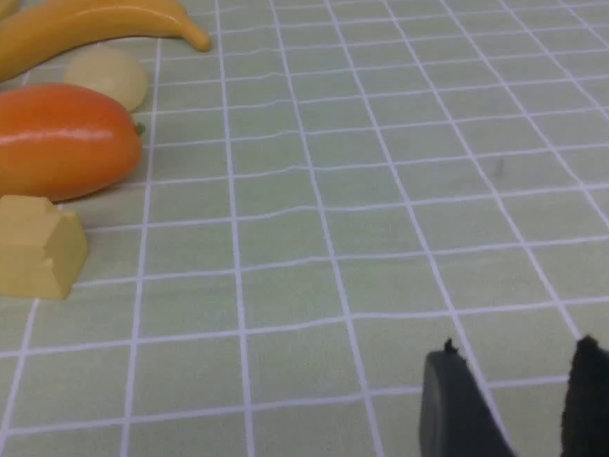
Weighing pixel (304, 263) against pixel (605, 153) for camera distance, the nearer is pixel (304, 263).
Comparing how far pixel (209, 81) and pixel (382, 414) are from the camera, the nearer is pixel (382, 414).
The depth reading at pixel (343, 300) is 289 millimeters.
